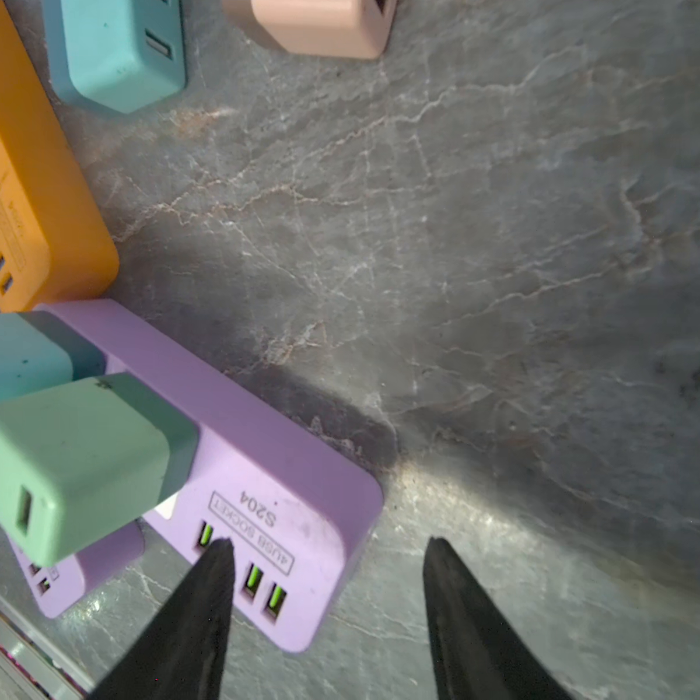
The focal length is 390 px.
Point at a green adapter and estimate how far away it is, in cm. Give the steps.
Pixel: (82, 450)
Endpoints: (45, 390), (121, 526)
Size in pixels = √((121 - 45)² + (526 - 390)²) = 156 px
Actual size ≈ 4.4 cm
Depth = focal length · actual size / size in pixels = 390 · 4.4 / 156 = 11.0 cm
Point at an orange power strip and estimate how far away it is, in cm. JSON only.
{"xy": [46, 254], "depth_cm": 15.7}
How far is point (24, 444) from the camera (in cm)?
10.0
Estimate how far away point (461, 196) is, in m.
0.114
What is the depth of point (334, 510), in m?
0.117
